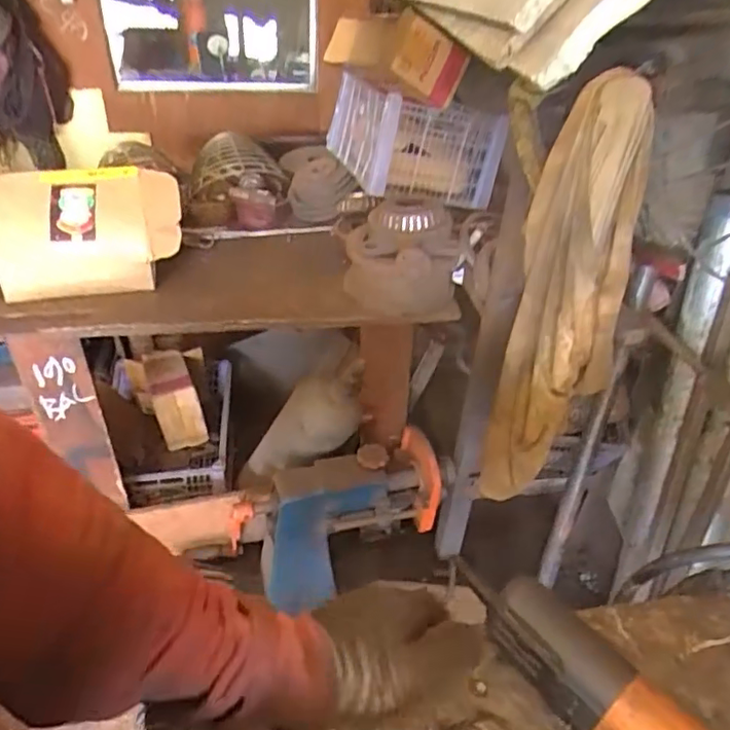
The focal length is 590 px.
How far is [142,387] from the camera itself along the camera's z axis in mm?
1531

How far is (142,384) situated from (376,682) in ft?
4.185

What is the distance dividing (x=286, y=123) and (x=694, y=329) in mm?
1171

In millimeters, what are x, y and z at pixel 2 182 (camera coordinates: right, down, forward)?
(-609, -307, 995)

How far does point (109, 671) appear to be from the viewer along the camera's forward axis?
1.124 feet

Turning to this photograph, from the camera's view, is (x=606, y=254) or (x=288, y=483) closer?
(x=606, y=254)

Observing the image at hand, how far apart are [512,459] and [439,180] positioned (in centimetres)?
62.4

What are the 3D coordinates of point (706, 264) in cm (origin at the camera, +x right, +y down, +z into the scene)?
(52.8, -15.5, 91.4)

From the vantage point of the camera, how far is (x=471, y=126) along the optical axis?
1.156 metres

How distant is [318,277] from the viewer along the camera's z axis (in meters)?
1.150

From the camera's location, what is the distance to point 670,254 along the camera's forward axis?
1.141 m

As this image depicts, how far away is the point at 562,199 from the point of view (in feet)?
2.610

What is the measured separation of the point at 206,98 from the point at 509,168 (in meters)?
0.923

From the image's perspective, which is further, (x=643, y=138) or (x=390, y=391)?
(x=390, y=391)

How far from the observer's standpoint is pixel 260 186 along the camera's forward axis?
132.2cm

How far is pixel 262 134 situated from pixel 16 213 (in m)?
0.765

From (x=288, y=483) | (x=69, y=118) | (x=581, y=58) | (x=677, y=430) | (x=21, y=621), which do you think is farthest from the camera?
(x=69, y=118)

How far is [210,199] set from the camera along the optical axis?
1.387 metres

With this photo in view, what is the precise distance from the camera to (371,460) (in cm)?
120.8

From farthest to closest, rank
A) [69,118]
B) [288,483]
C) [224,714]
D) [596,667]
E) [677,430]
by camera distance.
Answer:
[69,118] → [288,483] → [677,430] → [596,667] → [224,714]

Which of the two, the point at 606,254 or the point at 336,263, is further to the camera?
the point at 336,263

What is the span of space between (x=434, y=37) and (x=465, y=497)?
35.19 inches

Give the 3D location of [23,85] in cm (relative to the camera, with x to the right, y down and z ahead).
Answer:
(-79.4, -64.9, 137.6)
